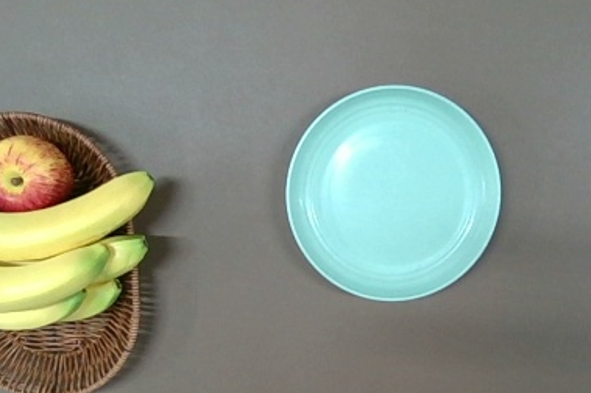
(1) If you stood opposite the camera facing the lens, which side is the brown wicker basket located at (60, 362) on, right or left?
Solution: Right
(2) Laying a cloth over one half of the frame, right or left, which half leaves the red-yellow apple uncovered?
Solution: Right
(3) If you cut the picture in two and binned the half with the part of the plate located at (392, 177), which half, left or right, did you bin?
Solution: Right
